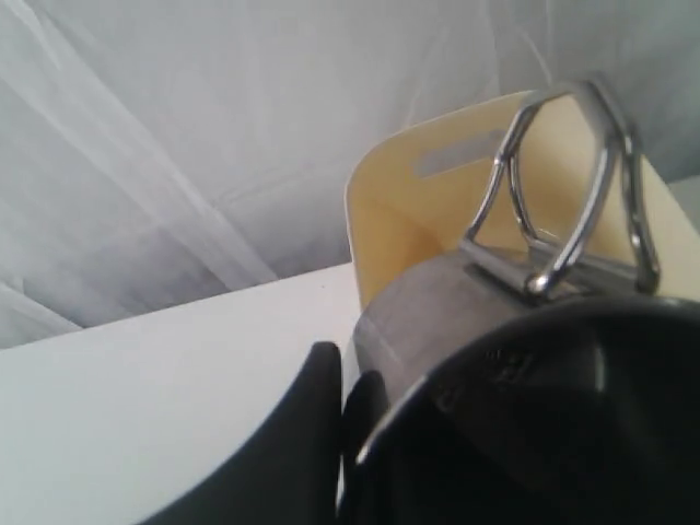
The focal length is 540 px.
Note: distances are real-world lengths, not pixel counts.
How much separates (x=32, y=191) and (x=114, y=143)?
0.106m

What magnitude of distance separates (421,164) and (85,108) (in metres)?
0.270

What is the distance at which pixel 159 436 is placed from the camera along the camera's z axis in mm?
471

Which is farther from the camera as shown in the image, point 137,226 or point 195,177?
point 137,226

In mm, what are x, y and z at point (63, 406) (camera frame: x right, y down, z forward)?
(-271, 161, 520)

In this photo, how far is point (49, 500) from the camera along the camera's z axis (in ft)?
1.536

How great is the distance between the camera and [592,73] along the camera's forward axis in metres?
0.439

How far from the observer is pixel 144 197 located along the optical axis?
1.689ft

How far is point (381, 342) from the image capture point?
0.350 feet

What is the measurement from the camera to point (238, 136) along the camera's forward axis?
46.3cm

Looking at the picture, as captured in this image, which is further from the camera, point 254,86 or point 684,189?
point 684,189

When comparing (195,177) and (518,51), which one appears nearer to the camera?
(518,51)

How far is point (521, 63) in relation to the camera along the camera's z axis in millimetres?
425

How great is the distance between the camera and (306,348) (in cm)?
47.7

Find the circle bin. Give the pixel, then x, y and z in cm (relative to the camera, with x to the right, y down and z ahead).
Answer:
(394, 219), at (3.7, -1.5, 42.6)

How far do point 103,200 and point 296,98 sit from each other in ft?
0.721

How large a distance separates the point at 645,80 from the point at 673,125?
0.068 m

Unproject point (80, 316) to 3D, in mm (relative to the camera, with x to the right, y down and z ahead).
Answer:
(-329, 96, 668)
